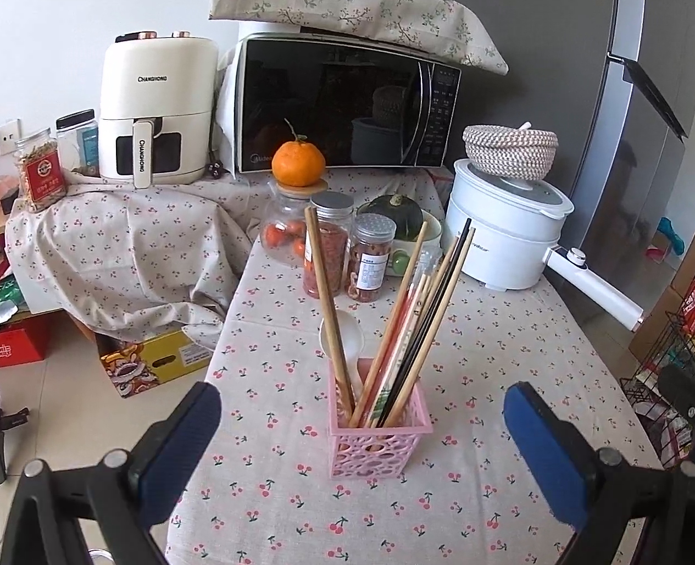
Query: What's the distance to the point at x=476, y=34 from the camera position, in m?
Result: 0.516 meters
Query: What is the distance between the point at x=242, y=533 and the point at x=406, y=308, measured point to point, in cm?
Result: 24.7 centimeters
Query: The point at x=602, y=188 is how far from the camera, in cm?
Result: 52.4 centimeters
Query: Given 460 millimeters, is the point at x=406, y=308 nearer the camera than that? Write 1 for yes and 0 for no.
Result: 1
